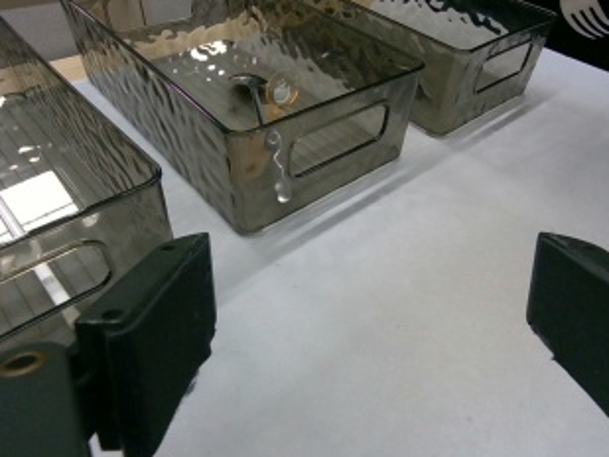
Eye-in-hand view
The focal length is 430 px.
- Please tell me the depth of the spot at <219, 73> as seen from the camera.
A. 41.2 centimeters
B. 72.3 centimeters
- A
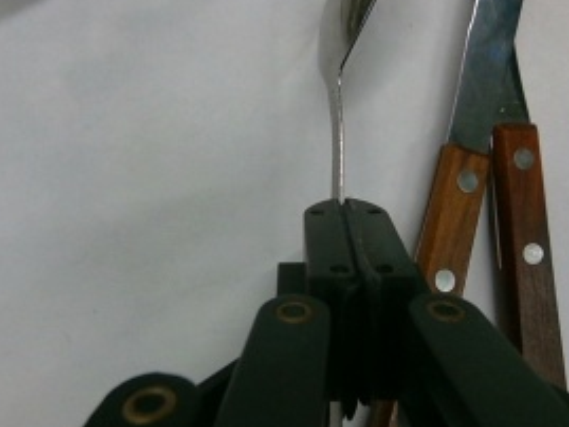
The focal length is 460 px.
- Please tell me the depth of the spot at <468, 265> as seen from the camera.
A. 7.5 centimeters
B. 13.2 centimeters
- B
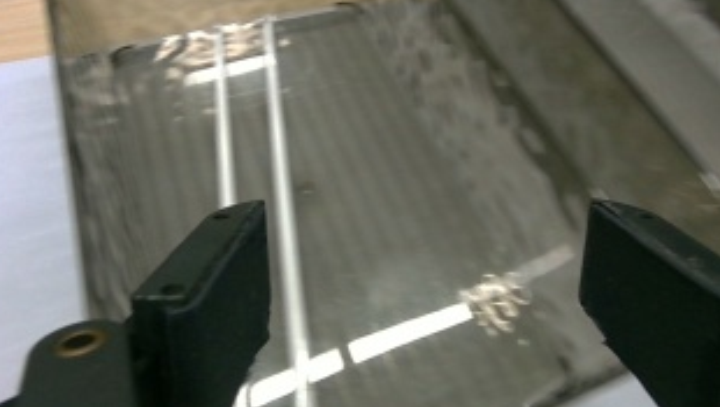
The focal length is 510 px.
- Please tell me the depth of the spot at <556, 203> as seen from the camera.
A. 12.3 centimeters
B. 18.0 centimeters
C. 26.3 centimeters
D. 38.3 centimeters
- B
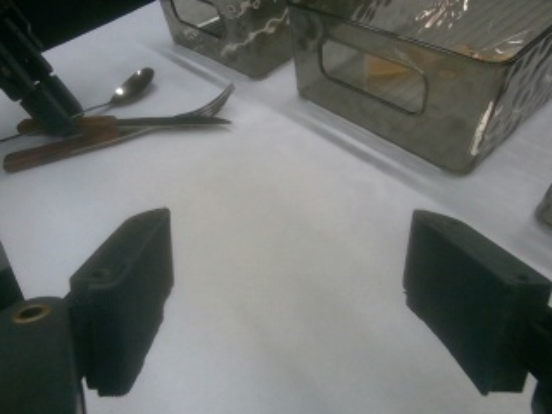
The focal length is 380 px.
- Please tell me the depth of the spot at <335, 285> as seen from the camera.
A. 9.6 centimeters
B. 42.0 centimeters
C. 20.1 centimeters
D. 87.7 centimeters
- C
